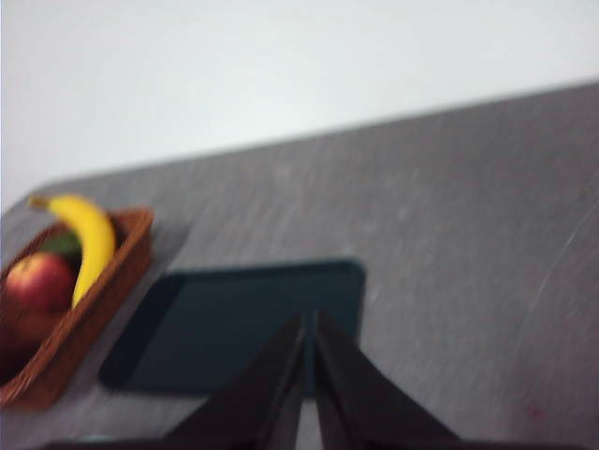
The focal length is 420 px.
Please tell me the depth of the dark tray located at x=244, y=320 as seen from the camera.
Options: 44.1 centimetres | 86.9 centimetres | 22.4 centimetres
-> 44.1 centimetres
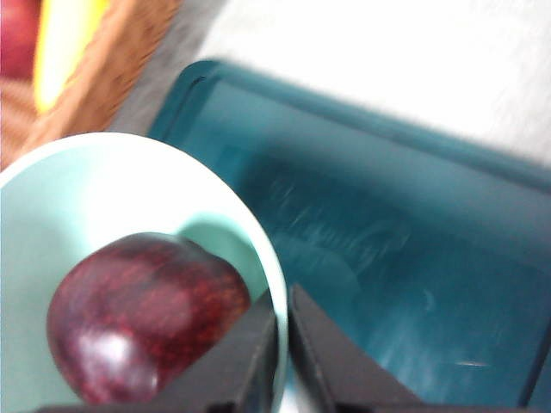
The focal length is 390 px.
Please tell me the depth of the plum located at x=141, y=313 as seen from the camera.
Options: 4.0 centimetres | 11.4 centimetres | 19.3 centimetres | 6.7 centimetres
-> 11.4 centimetres
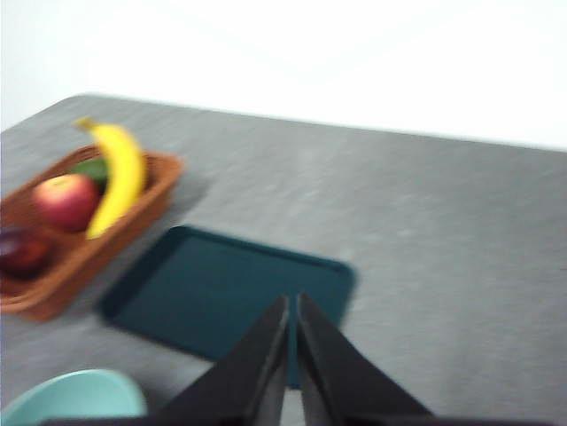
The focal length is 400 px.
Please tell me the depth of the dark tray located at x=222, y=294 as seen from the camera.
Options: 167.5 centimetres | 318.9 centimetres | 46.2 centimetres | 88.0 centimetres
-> 46.2 centimetres
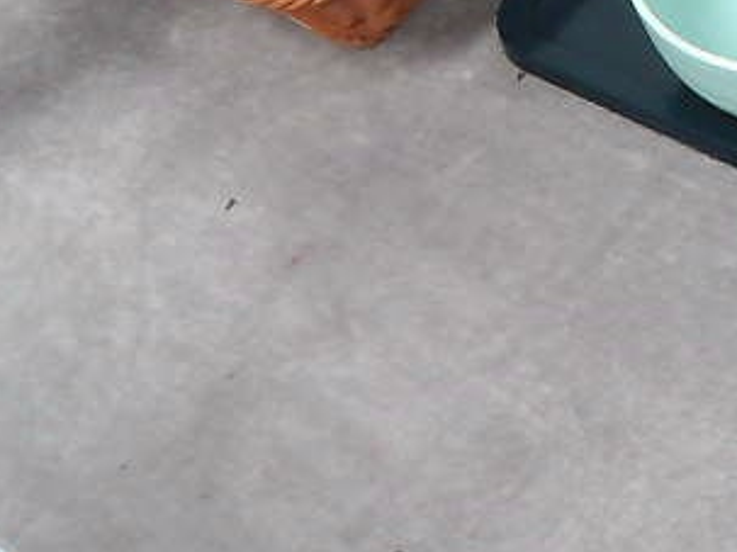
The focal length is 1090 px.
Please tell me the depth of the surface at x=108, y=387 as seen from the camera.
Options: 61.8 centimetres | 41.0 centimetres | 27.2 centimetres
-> 41.0 centimetres
